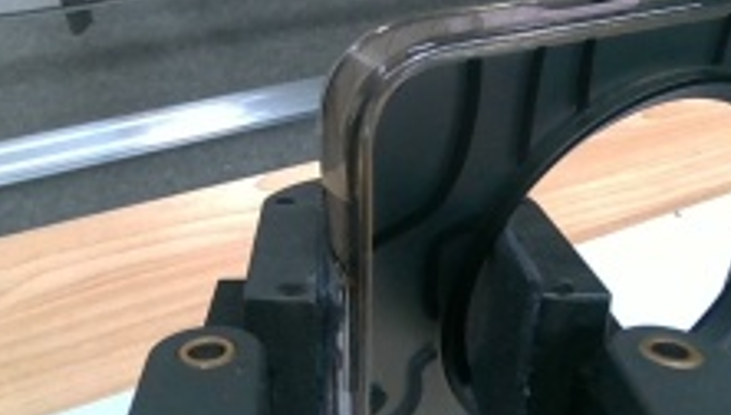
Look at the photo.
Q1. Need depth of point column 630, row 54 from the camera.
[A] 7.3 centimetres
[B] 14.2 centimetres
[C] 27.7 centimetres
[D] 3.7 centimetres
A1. A

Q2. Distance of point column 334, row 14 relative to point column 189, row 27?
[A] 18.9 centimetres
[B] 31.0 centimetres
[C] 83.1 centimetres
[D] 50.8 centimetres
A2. B

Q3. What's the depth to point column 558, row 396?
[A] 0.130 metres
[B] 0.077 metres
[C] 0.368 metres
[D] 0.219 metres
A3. B

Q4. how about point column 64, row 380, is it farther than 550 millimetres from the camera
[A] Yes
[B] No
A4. B

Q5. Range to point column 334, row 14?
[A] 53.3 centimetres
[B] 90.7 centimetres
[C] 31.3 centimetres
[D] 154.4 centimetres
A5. D

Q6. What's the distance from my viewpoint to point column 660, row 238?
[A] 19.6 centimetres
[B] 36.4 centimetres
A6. B

